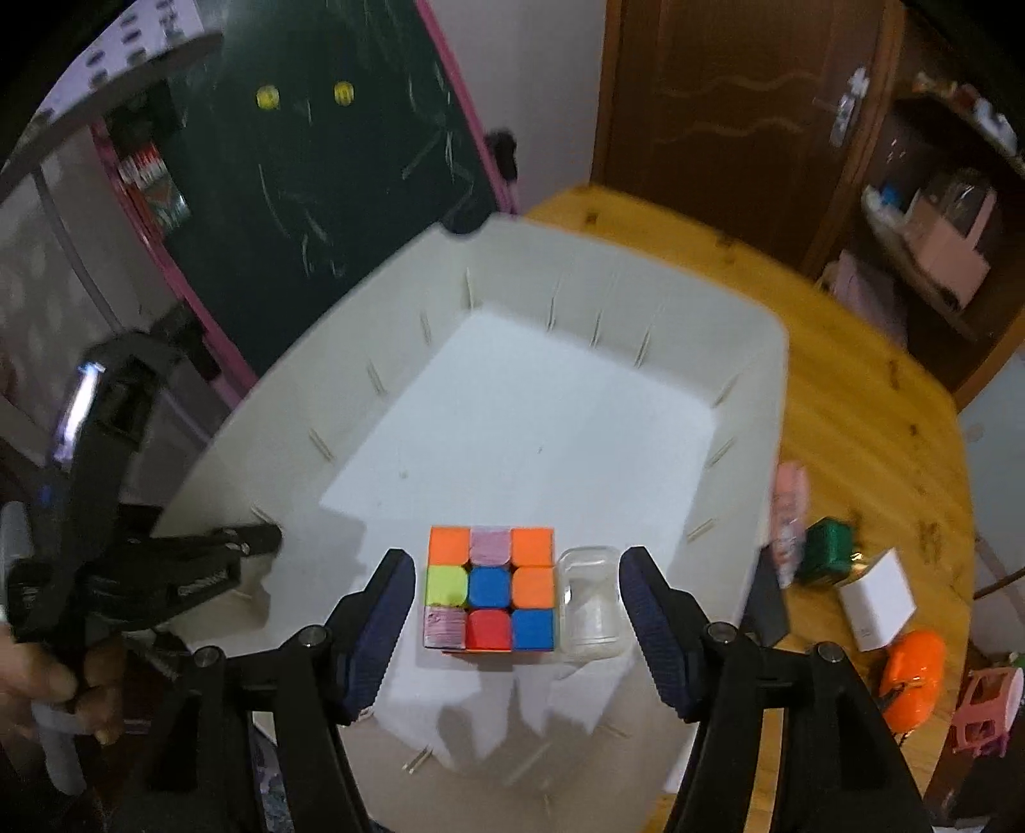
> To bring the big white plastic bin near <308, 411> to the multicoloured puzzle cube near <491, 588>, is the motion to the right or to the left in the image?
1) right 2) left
1)
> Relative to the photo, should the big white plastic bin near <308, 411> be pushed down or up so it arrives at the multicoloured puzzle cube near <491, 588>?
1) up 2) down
2)
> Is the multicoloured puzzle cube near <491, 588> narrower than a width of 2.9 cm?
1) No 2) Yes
1)
